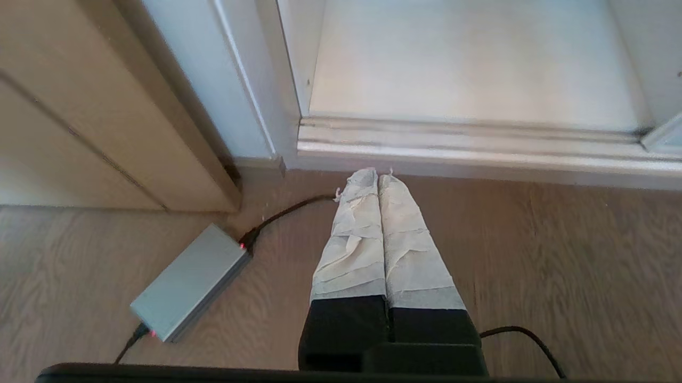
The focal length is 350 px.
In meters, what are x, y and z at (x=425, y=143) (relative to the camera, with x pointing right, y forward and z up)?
(0.183, 0.750, 0.114)

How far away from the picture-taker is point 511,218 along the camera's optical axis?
0.745 meters

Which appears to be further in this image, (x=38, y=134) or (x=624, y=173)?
(x=624, y=173)

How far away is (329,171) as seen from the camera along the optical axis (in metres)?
0.801

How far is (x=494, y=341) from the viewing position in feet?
2.116

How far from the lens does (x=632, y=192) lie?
76.2 centimetres

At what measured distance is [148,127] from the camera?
47.6 cm

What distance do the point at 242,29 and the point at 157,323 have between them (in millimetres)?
518

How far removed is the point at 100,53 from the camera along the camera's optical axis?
0.362 metres

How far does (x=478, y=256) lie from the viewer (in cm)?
71.2

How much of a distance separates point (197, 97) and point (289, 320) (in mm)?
435

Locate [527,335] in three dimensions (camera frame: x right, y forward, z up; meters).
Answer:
(0.351, 0.647, -0.264)

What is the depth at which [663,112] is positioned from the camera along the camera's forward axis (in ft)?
2.374

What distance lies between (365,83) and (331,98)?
9.1 centimetres

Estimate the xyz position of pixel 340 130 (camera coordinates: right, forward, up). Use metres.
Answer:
(-0.002, 0.769, 0.145)

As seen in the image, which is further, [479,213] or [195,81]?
[479,213]

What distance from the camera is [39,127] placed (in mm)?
495

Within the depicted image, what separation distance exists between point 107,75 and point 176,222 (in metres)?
0.427

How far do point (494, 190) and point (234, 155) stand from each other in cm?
57.3

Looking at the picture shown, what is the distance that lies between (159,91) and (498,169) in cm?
66.2

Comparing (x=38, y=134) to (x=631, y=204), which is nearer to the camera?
(x=38, y=134)
